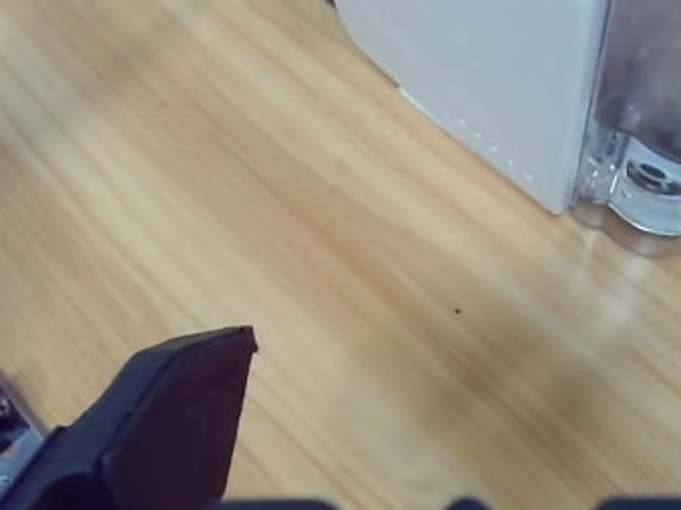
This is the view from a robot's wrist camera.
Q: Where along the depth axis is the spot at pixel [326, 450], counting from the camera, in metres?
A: About 0.294 m.
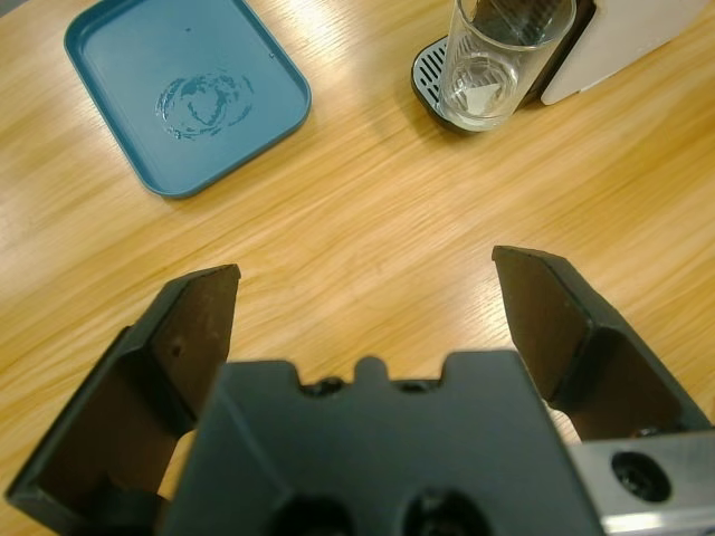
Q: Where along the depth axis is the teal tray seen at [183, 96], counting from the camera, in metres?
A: About 0.309 m.
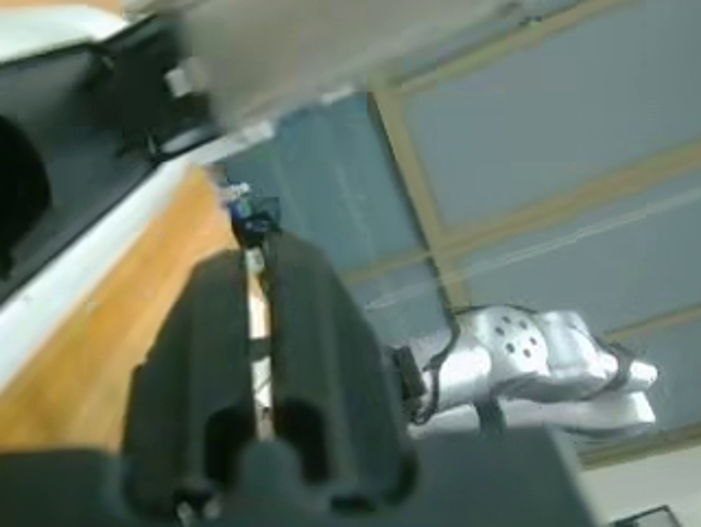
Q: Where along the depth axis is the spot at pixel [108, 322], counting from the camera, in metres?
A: About 0.572 m.
